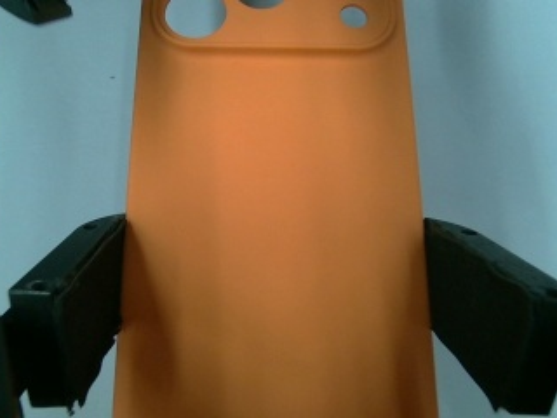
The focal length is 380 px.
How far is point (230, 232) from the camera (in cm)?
8.1
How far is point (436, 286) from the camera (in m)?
0.08
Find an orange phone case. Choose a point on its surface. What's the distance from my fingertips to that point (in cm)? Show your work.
Where the fingertips would meet: pixel (265, 231), depth ≈ 11.2 cm
Orange phone case: pixel (277, 314), depth ≈ 7.7 cm
Forward = object depth − fingertip depth = 7.7 − 11.2 = -3.5 cm
Right of the fingertips ≈ 0.0 cm
Down from the fingertips ≈ 1.5 cm
Total distance = √(forward² + right² + down²) = √((-3.5)² + 0.0² + 1.5²) = 3.8 cm
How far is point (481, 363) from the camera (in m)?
0.06
